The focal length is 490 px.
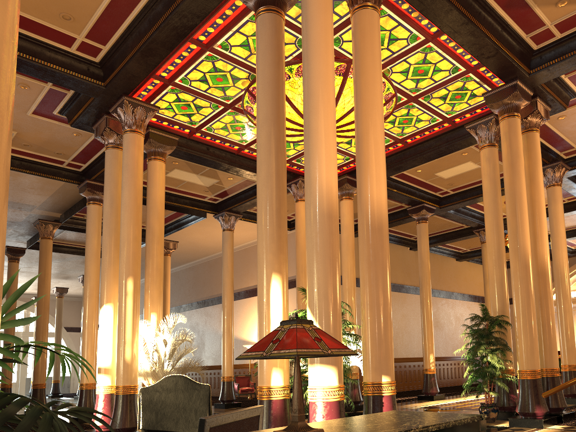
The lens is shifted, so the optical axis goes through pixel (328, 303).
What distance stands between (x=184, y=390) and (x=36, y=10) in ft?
20.8

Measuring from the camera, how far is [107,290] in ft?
29.1

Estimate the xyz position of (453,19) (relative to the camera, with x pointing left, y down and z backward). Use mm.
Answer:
(-1733, -4002, -6911)

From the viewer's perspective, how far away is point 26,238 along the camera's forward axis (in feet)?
60.6

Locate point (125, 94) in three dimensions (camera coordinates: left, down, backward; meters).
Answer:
(3.52, -3.60, -8.43)

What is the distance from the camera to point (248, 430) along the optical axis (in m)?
2.50

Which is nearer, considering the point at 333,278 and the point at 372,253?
the point at 333,278

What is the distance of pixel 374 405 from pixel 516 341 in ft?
13.3

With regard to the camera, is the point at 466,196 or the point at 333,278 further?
the point at 466,196

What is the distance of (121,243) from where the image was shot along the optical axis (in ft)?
27.6

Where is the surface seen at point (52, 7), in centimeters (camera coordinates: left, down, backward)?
(387, -411, -680)

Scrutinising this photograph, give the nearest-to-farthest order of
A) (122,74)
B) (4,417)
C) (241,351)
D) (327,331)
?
(4,417) < (327,331) < (122,74) < (241,351)

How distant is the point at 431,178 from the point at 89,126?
863 cm

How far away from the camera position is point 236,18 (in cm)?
710

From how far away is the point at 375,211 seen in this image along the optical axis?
18.1 feet

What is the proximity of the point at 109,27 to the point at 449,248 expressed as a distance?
17.5 m

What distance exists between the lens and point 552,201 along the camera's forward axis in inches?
479

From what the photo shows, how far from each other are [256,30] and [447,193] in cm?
1007

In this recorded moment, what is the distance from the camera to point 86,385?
38.2ft

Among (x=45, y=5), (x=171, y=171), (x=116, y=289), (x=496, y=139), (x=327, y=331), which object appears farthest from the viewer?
(x=171, y=171)

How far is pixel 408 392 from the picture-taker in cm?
1877

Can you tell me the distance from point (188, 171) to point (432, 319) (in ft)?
26.4

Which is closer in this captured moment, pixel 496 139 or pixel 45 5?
pixel 45 5
